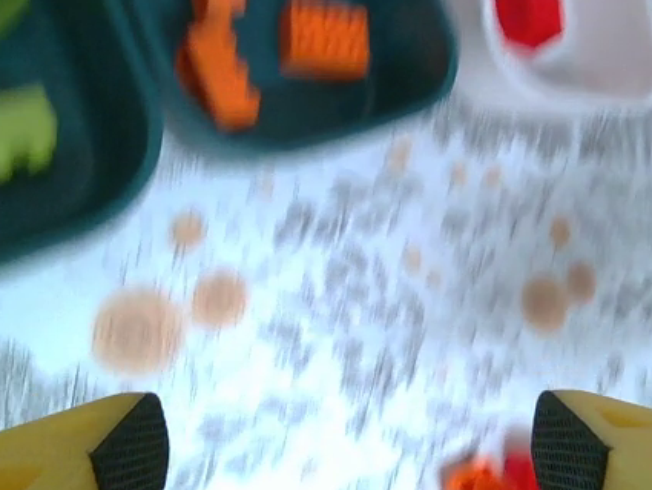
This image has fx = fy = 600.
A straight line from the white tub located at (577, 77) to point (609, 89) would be 3 cm long.
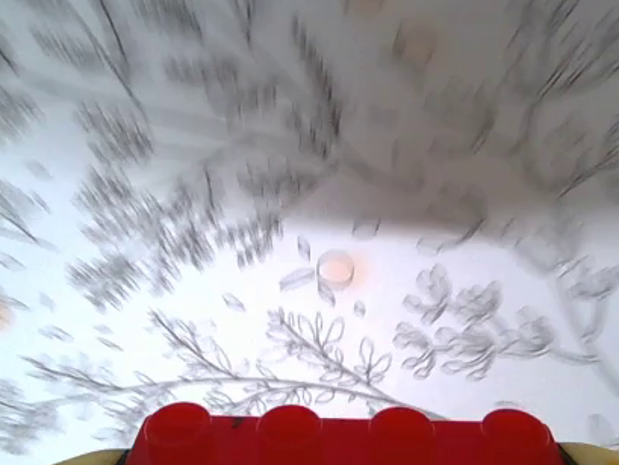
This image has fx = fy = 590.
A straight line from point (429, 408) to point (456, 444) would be 7 cm long.
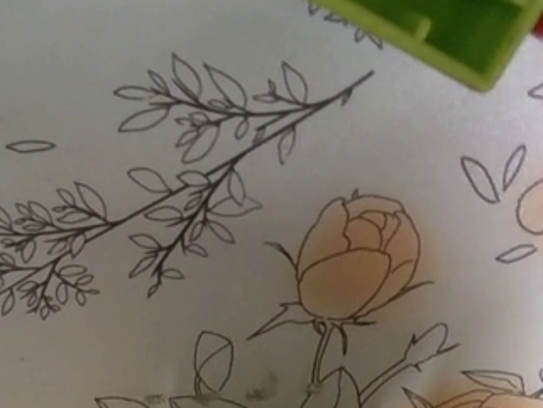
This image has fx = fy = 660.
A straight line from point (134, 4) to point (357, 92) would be 3 cm long.
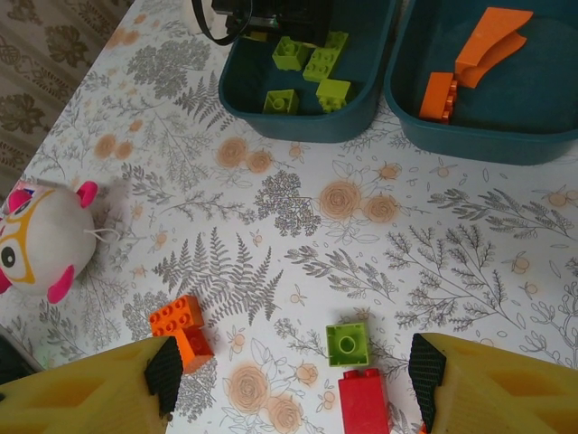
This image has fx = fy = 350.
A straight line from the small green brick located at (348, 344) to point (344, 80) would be 27 cm long.
